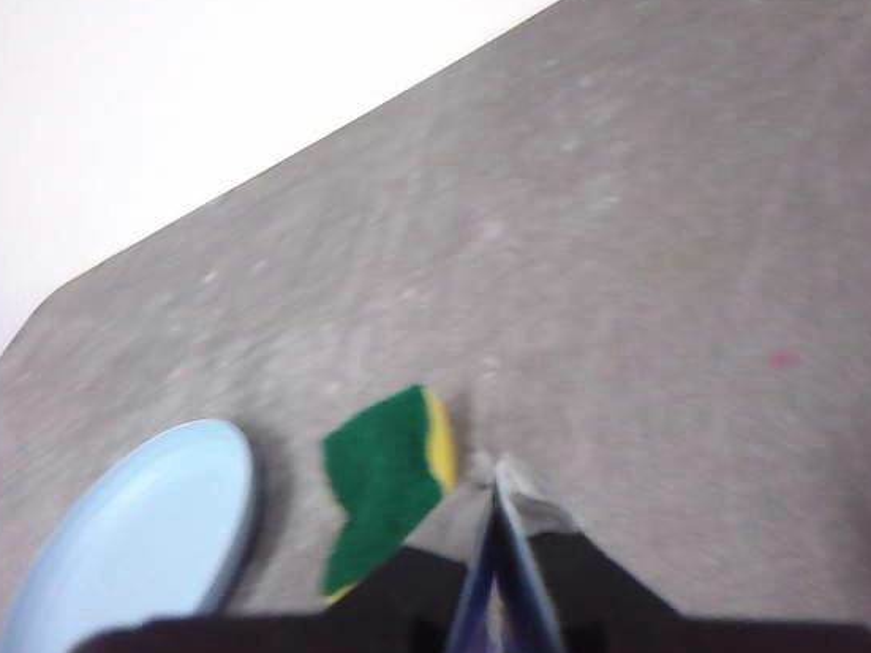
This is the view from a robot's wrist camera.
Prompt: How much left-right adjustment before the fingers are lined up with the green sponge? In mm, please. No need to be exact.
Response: 50 millimetres to the left.

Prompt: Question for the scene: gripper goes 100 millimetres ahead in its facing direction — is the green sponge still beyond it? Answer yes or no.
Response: Yes.

